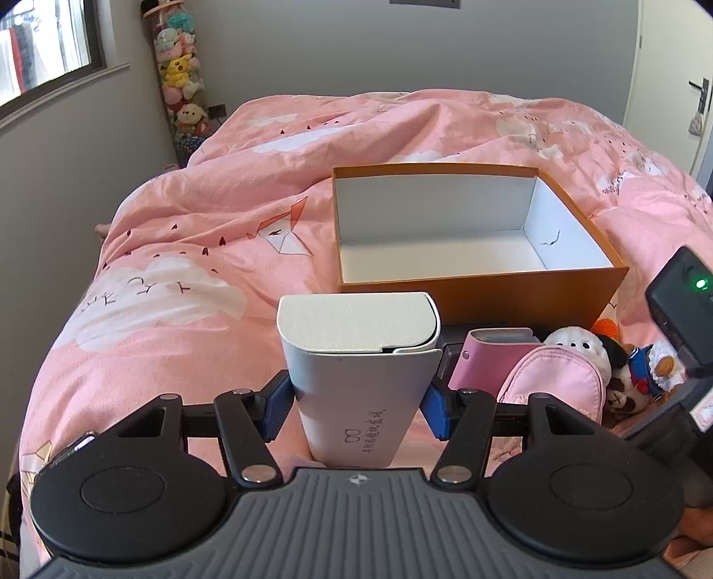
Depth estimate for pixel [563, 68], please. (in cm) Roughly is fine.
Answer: 153
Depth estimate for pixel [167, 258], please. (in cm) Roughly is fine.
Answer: 36
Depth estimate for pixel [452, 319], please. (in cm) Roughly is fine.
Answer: 28
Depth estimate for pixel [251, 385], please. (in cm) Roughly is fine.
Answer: 23
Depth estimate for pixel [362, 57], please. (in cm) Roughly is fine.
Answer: 162
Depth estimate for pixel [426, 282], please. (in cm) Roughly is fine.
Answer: 25
